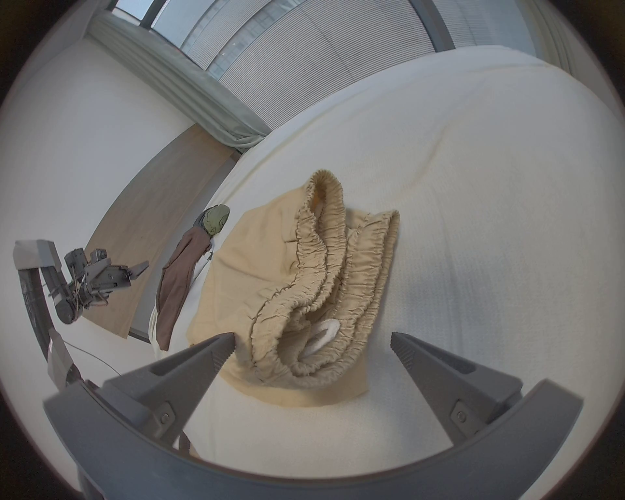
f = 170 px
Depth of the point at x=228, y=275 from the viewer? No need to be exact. Its depth is about 0.18 m.
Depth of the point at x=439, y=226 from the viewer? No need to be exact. Its depth is about 0.11 m.
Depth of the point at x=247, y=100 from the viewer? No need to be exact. Its depth is about 0.93 m.
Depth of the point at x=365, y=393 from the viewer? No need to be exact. Its depth is about 0.09 m.
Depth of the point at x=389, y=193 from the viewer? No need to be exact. Its depth is about 0.16 m.
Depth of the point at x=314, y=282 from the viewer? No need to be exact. Its depth is about 0.12 m.
